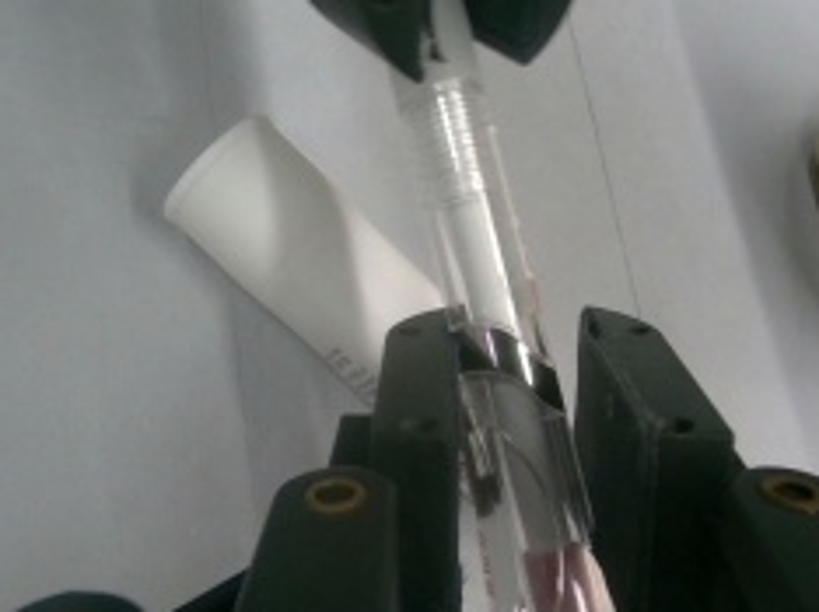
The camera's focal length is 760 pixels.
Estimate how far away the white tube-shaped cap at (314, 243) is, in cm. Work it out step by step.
Real span ~ 2.3 cm
Endpoints: (260, 301), (354, 202)
Span in the image = sqrt((354 - 260)**2 + (301 - 202)**2) = 137 px
Depth = focal length * real span / span in the image = 760 * 2.3 / 137 = 12.8 cm
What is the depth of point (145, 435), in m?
0.128
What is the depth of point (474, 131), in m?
0.083
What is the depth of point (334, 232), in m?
0.127
